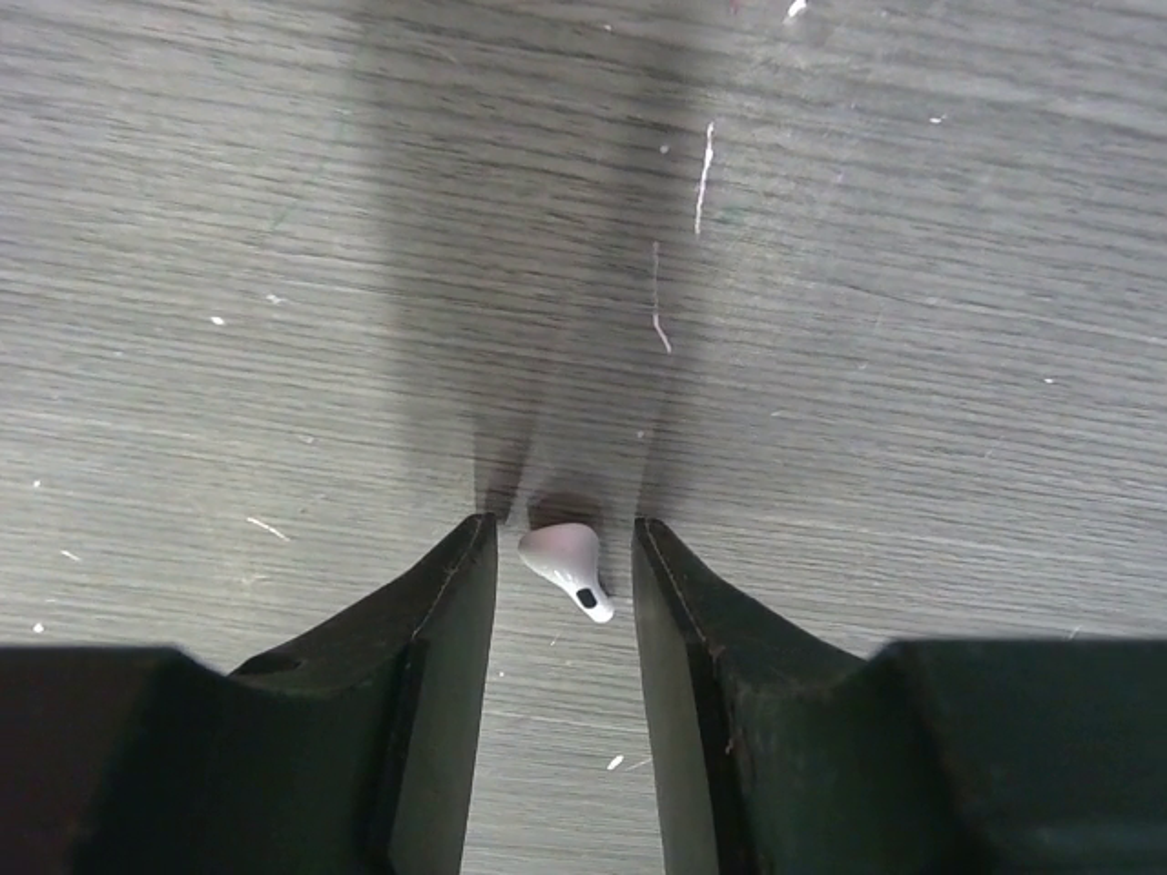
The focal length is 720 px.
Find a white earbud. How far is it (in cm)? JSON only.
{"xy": [560, 555], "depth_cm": 14.7}
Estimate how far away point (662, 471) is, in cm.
14.3
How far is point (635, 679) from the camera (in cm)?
18.8
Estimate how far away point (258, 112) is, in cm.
10.3
